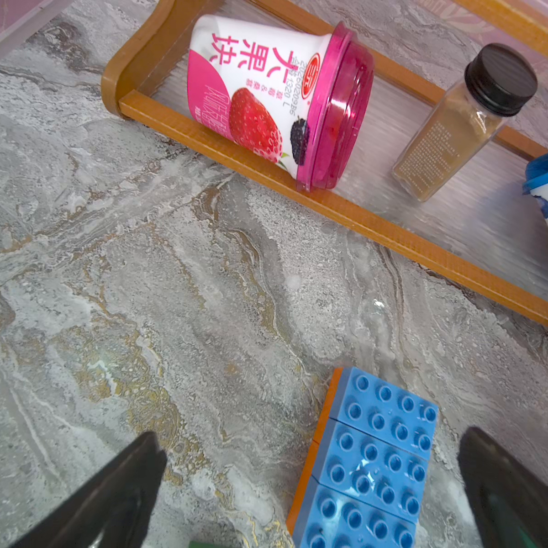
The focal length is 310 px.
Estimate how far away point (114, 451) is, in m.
0.184
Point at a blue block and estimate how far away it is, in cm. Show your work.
Pixel: (371, 406)
Edges: (337, 390), (434, 432)
Span in the image = sqrt((434 - 337)^2 + (432 - 390)^2) = 106 px
Physical span ≈ 6.6 cm
Distance = focal length * physical span / span in the image = 310 * 6.6 / 106 = 19.3 cm
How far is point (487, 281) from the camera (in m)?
0.260
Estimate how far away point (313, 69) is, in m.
0.178
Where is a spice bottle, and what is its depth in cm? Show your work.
Pixel: (487, 97)
Edges: (439, 101), (486, 142)
Span in the image = sqrt((486 - 439)^2 + (142 - 101)^2) = 62 px
Physical span ≈ 4.1 cm
Distance = focal length * physical span / span in the image = 310 * 4.1 / 62 = 20.5 cm
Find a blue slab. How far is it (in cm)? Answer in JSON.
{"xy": [338, 522], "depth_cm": 16.6}
